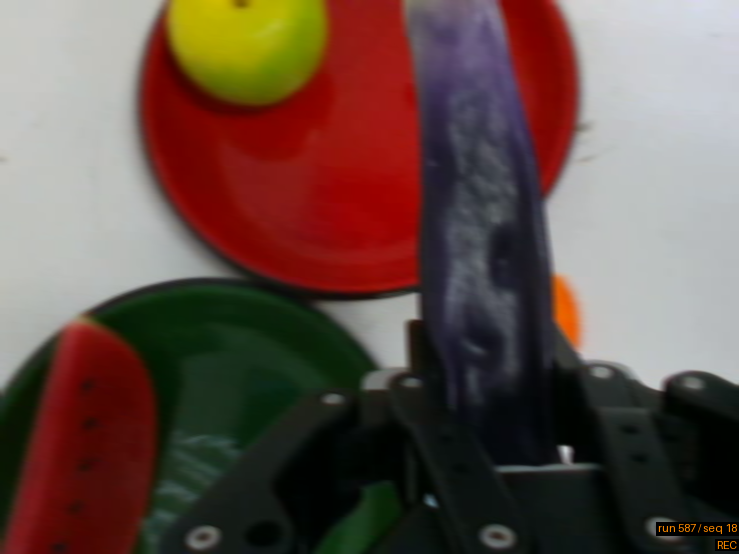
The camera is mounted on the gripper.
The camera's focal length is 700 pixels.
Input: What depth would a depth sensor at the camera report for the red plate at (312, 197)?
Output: approx. 0.40 m
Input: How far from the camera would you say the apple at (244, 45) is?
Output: approx. 0.36 m
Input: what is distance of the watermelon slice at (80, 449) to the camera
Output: approx. 0.31 m
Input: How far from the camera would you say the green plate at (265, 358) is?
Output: approx. 0.37 m
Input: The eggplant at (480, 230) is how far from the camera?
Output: approx. 0.16 m
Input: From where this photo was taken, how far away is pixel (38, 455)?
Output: approx. 0.29 m
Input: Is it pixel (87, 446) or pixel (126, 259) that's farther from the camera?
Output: pixel (126, 259)
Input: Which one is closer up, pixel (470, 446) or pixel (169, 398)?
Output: pixel (470, 446)
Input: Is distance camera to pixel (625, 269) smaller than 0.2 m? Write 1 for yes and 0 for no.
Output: 0
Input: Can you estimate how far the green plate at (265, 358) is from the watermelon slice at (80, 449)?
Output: approx. 0.10 m
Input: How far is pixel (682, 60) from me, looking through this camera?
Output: approx. 0.42 m
